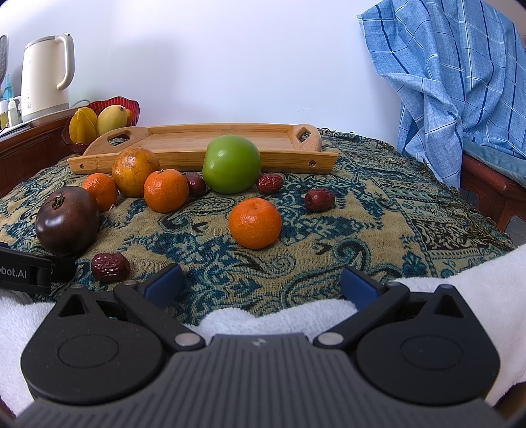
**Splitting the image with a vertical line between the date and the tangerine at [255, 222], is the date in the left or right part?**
left

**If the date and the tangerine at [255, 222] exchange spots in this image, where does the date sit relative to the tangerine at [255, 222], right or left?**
right

